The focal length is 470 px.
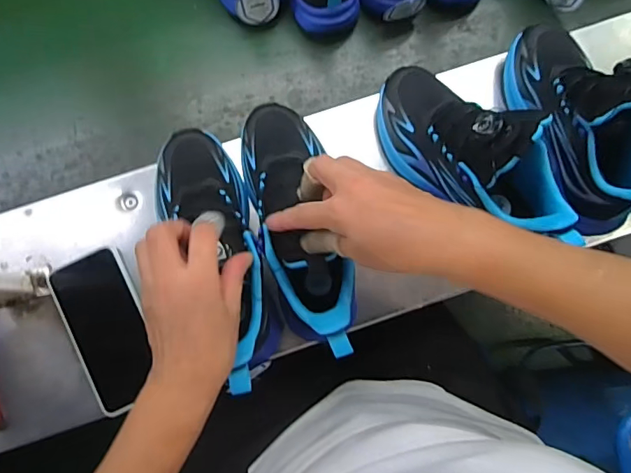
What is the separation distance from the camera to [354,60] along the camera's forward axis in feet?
1.83

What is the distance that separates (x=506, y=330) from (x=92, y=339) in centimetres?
45.7

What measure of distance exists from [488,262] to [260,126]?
269 mm

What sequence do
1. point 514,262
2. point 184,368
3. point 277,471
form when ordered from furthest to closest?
point 277,471 > point 184,368 > point 514,262

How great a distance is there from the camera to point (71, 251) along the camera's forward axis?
49.7 centimetres

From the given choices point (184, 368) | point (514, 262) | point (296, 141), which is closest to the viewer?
point (514, 262)

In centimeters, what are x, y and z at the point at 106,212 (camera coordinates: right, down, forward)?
(-23.6, -2.8, 51.6)

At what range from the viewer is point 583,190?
1.496 ft

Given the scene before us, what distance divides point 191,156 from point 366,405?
0.29 m

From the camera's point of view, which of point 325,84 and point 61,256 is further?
point 325,84

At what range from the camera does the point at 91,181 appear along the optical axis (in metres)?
0.52

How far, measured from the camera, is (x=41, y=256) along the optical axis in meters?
0.49

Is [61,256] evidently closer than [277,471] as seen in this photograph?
No

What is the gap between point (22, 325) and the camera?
0.48m

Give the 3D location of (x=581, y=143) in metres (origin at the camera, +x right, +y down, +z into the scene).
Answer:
(0.241, -0.085, 0.433)

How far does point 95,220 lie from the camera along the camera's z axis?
51.0cm

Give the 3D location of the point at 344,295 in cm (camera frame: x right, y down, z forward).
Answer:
(2.5, 5.1, 40.5)

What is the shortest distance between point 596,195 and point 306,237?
0.28 meters

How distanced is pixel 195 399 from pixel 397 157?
313 millimetres

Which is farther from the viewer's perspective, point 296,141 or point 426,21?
point 426,21

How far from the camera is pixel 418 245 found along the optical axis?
0.979ft

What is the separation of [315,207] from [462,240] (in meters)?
0.10

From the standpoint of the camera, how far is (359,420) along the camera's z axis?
41.7cm
